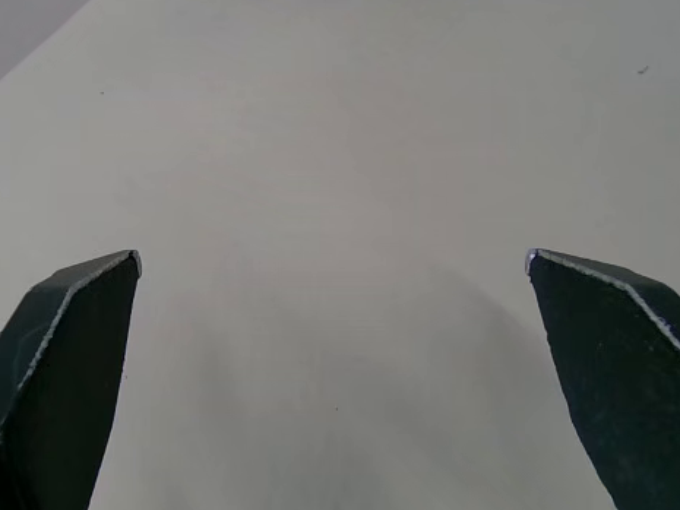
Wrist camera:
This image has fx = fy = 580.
Q1. What's the distance from my viewpoint to pixel column 594, row 354?
A1. 3.4 inches

Q2. Identify the one closer to the camera: pixel column 588, row 297 or pixel column 411, row 466.
A2. Pixel column 588, row 297

Q3. how far is it pixel column 588, row 297 to pixel column 411, row 466
A3. 2.5 inches

Q4. Need to know the nearer one: pixel column 418, row 316 or pixel column 117, row 313.
A4. Pixel column 117, row 313

Q5. Let me know the depth of pixel column 669, row 322.
A5. 2.8 inches

Q6. More than 8.2 inches between the camera and pixel column 221, row 392?
A6. No

